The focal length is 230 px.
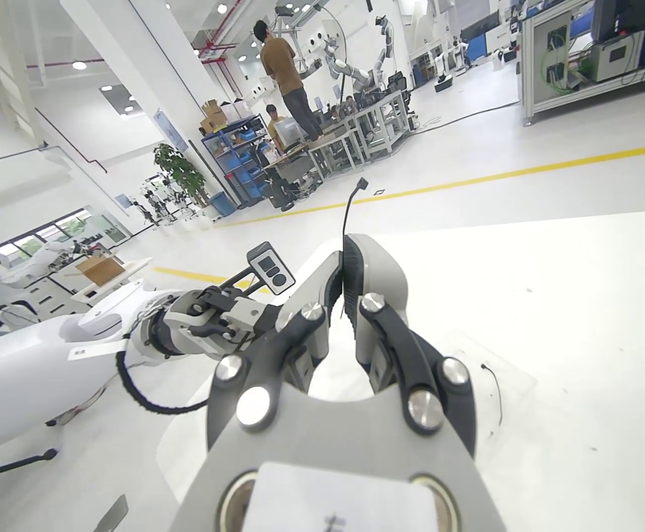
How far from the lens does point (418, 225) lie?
70.19 inches

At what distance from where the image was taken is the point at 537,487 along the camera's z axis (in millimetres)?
189

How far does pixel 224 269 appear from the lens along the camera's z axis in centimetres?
283.0

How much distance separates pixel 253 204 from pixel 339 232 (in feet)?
11.994

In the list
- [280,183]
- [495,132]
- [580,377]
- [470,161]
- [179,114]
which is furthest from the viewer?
[179,114]

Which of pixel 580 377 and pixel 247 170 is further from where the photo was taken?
pixel 247 170

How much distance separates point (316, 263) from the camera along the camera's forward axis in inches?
25.70

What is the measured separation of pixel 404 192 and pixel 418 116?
3370 millimetres

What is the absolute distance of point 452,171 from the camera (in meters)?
2.307

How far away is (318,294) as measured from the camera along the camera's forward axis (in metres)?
0.092

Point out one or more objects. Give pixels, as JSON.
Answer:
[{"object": "zip tie", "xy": [345, 216]}]

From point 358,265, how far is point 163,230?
24.406 feet

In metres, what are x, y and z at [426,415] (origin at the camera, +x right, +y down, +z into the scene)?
(0.021, 0.041, 0.056)

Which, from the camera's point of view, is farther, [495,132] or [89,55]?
[89,55]

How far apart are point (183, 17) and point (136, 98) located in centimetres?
220.2

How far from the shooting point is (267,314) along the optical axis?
0.593 feet

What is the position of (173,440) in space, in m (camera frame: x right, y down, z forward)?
(-0.281, 0.320, 0.376)

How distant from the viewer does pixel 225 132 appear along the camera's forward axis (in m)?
4.522
